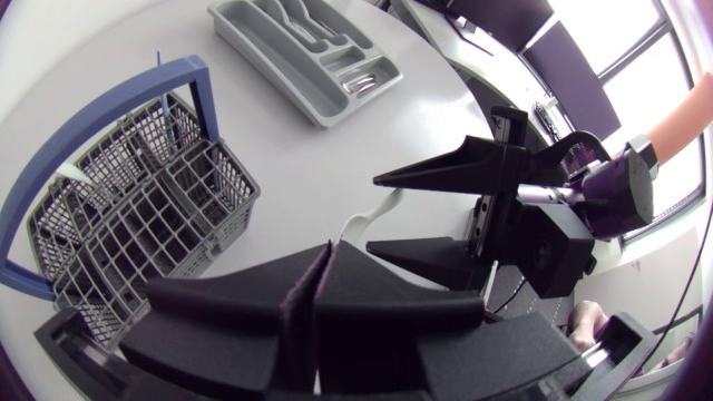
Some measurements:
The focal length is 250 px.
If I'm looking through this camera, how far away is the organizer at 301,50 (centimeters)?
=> 40.3 cm
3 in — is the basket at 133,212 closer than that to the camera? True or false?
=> false
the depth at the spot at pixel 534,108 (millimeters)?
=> 1127 mm
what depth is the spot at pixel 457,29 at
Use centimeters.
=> 102.8 cm
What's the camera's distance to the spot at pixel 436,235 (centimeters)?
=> 41.6 cm
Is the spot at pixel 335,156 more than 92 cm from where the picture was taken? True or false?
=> false
